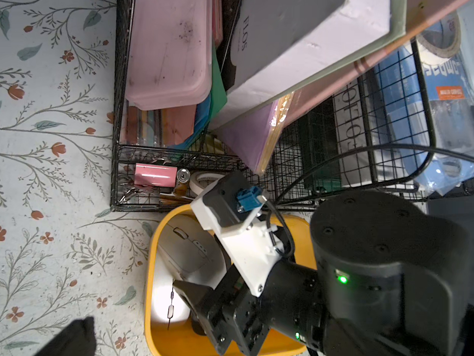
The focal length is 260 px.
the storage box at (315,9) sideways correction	Right by 6 cm.
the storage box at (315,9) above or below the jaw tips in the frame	Above.
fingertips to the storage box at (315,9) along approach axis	11 cm.
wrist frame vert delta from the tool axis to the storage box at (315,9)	Up by 10 cm.
